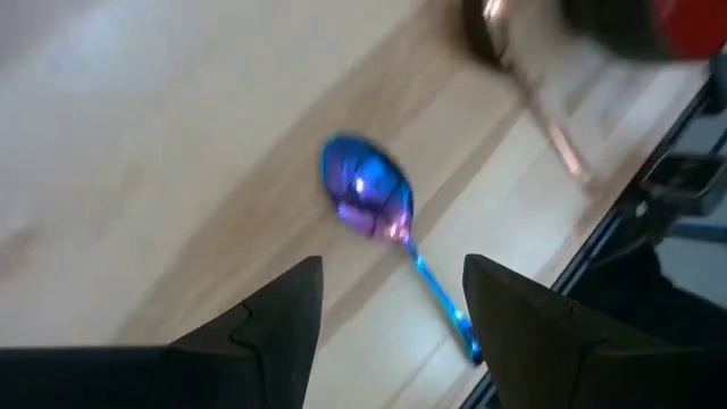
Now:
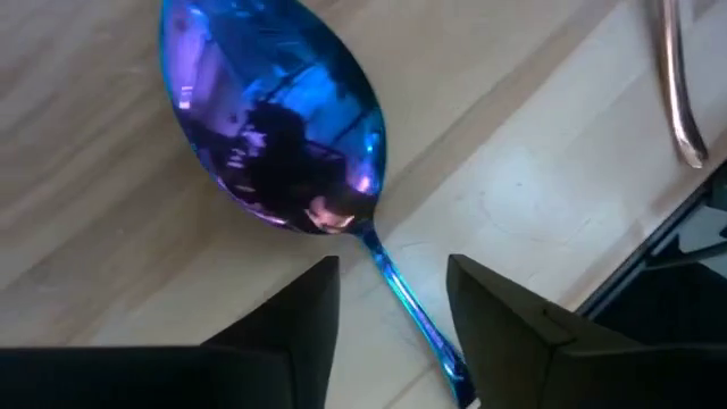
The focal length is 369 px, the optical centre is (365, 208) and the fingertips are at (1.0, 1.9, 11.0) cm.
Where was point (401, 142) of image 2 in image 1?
[421, 191]
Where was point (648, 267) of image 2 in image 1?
[590, 264]
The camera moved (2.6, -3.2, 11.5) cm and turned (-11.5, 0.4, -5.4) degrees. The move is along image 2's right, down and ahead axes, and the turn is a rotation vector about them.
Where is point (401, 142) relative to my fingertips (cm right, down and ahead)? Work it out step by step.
Same point in image 1: (421, 191)
Lens distortion: small
Corrected for the turn = (421, 191) rotated by (11.5, -0.4, 5.4) degrees = (425, 121)
Disparity in x = 425 − 401 = 24 px
Pixels from centre = 425 − 365 = 60 px
Depth = (focal length × move right − pixels from centre × move ahead) ÷ disparity = (369 × 2.6 − 60 × 11.5) ÷ 24 = (959.4 − 690) ÷ 24 = 269.4 ÷ 24 = 11.2 cm
Right of the camera = (x − centre x) × depth ÷ focal length = (401 − 365) × 11.2 ÷ 369 = 1.1 cm
Down from the camera = (y − centre y) × depth ÷ focal length = (142 − 208) × 11.2 ÷ 369 = -2.0 cm
Offset = (right, down, depth) − fingertips = (1.1, -2.0, 11.2) − (1.0, 1.9, 11.0) = (0.1, -3.9, 0.2) cm
Between the fingers? no
